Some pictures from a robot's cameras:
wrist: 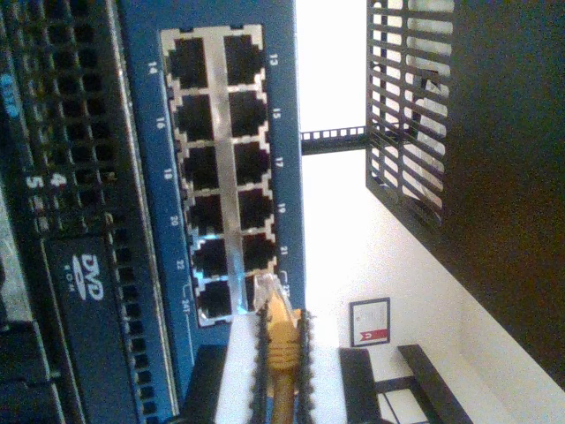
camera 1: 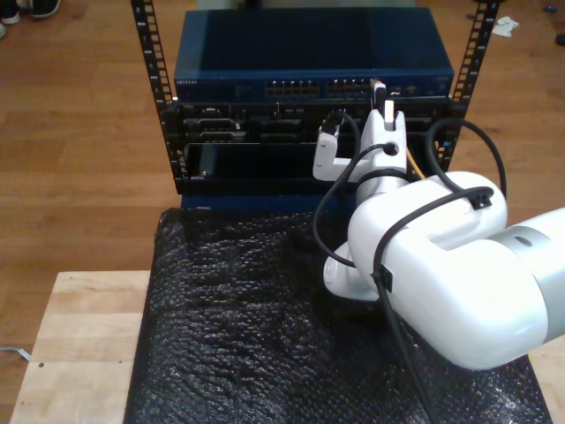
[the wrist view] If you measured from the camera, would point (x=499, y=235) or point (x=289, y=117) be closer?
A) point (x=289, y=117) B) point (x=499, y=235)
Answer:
A)
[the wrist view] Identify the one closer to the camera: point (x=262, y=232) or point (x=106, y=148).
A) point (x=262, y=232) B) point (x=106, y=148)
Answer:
B)
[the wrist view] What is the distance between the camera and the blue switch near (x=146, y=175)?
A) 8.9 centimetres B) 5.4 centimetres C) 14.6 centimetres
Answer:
C)
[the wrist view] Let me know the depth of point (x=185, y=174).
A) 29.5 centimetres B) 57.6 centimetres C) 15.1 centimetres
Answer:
C)
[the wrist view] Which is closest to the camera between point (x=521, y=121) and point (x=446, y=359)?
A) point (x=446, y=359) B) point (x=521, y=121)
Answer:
B)
